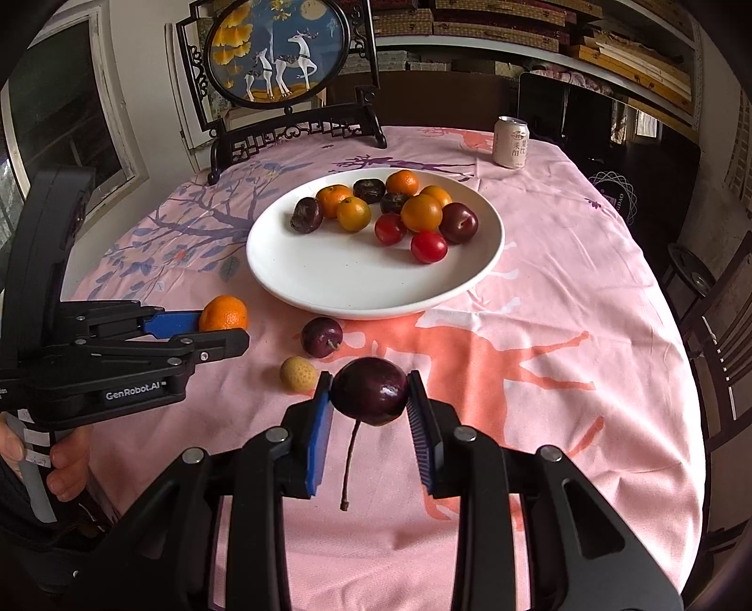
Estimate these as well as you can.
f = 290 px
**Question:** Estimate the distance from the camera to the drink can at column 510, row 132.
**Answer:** From where the picture was taken, the drink can at column 510, row 132 is about 385 millimeters away.

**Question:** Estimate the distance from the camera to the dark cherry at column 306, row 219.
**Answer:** From where the picture was taken, the dark cherry at column 306, row 219 is about 295 millimeters away.

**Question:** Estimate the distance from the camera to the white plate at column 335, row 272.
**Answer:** From where the picture was taken, the white plate at column 335, row 272 is about 263 millimeters away.

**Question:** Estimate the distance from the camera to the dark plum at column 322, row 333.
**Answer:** From where the picture was taken, the dark plum at column 322, row 333 is about 198 millimeters away.

